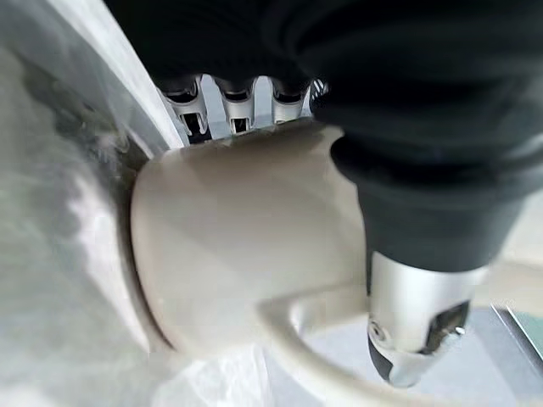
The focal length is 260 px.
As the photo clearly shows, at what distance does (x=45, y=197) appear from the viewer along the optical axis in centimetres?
6.5

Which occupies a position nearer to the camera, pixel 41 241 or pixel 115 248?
pixel 41 241

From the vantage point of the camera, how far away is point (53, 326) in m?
0.059

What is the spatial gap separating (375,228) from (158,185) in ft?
0.246

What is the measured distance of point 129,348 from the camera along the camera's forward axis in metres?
0.083

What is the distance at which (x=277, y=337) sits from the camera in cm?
8.0

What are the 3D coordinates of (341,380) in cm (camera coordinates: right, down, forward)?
(1.7, 4.3, 7.0)

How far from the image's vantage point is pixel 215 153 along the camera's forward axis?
0.097 metres

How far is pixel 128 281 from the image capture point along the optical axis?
0.089m

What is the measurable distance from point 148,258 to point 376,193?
2.93 inches

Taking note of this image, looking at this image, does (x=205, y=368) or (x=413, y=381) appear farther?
(x=205, y=368)

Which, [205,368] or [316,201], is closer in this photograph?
[316,201]

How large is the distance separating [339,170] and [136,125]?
113 mm

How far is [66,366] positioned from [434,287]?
9.2 cm

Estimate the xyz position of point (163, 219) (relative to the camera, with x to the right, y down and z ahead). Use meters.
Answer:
(-0.039, 0.000, 0.090)

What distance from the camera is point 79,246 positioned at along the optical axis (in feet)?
0.237

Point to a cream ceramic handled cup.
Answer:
[247, 255]

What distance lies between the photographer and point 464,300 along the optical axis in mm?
72
